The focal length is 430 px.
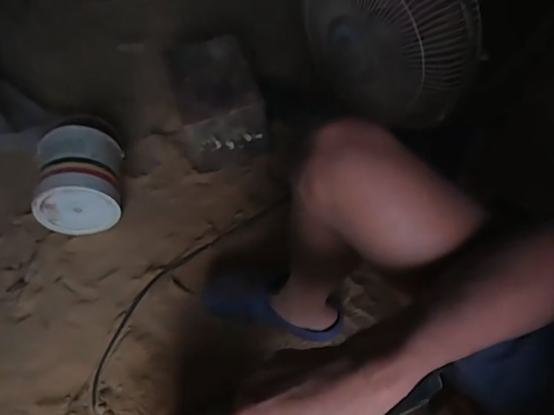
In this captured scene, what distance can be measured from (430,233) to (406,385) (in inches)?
5.44

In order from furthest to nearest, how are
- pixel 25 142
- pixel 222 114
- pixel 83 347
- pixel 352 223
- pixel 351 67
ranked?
1. pixel 25 142
2. pixel 222 114
3. pixel 83 347
4. pixel 351 67
5. pixel 352 223

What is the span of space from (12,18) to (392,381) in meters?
1.699

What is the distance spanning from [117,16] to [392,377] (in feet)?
4.576

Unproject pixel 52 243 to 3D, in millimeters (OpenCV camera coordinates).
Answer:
(-510, 83, 967)

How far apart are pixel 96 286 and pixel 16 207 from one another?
405mm

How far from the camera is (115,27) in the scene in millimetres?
1376

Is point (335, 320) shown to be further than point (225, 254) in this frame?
No

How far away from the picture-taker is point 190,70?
1.156 meters

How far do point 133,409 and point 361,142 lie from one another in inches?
25.36

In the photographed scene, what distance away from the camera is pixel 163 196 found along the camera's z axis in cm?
106.2

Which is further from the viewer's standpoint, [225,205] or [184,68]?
[184,68]

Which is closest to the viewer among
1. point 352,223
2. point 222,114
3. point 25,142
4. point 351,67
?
point 352,223

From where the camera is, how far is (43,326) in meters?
0.842

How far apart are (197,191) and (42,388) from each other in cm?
52.4

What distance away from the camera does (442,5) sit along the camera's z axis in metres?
0.569

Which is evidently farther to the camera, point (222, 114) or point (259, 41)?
point (259, 41)

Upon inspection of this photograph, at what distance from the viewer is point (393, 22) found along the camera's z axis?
625mm

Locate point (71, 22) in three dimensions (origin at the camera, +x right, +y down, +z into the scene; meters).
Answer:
(-0.653, -0.585, 1.393)

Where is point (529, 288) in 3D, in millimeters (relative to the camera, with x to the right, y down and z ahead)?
(197, 64, 328)

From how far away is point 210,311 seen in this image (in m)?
0.823

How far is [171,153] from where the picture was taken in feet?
3.719

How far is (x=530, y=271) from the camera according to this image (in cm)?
33.0
